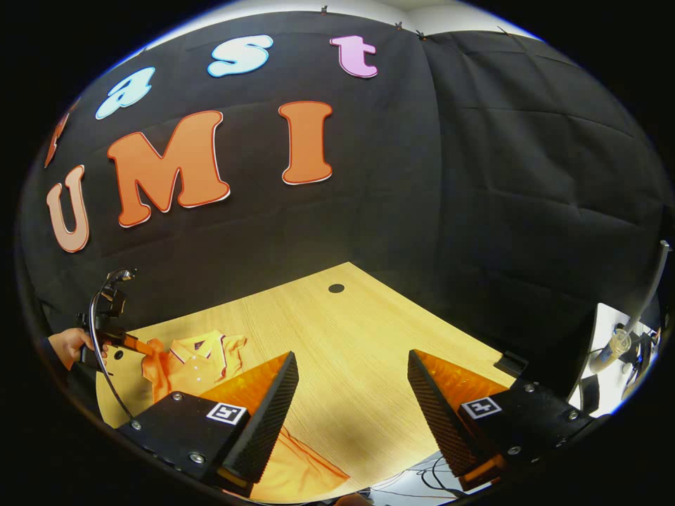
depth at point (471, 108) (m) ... 0.505
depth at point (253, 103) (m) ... 0.465
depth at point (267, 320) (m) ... 0.611
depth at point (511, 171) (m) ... 0.503
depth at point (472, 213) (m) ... 0.661
